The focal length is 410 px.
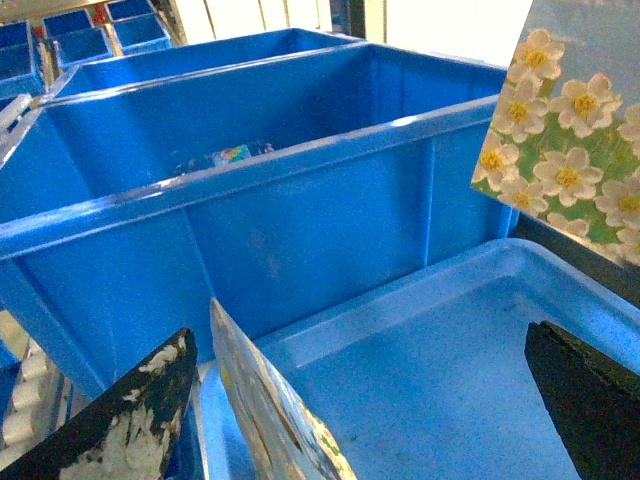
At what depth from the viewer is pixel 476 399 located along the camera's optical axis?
30.2cm

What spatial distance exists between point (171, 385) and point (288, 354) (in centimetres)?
26.8

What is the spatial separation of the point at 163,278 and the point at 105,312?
47 millimetres

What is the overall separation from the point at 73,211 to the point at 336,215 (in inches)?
7.10

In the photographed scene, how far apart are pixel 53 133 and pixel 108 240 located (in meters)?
0.328

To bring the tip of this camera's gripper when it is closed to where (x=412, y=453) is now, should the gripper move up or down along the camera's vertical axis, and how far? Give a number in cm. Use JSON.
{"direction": "down", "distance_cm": 11.8}

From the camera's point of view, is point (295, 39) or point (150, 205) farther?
point (295, 39)

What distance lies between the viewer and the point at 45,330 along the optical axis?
26.6cm

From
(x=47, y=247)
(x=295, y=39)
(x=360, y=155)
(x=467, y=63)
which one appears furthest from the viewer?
(x=295, y=39)

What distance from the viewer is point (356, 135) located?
29.0 centimetres

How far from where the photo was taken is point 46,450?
0.062 metres

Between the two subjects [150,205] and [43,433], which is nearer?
[150,205]

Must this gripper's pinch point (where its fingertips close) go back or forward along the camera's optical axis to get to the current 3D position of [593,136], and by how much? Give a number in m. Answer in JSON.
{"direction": "forward", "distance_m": 0.093}

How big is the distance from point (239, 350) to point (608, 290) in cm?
30.1

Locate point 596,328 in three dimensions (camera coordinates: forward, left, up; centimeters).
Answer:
(31.9, -21.1, -6.3)

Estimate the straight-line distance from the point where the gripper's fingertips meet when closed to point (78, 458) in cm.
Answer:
6.2

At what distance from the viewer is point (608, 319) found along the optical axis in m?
0.314

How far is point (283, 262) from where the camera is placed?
325 millimetres

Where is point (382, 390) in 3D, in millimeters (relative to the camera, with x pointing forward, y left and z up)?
(319, -40, -112)

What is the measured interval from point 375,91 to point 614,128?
1.537 feet

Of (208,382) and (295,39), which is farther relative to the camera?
(295,39)

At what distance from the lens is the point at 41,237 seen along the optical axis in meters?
0.230

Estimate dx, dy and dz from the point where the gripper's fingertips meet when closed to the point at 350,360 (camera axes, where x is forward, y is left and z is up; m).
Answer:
(0.244, -0.007, -0.072)

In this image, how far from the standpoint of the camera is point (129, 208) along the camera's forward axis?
0.244 meters

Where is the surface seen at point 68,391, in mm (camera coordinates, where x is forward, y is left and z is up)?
(351, 233, -125)

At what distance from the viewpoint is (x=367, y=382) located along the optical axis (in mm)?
326

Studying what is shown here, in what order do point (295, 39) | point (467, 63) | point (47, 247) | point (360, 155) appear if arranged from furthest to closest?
1. point (295, 39)
2. point (467, 63)
3. point (360, 155)
4. point (47, 247)
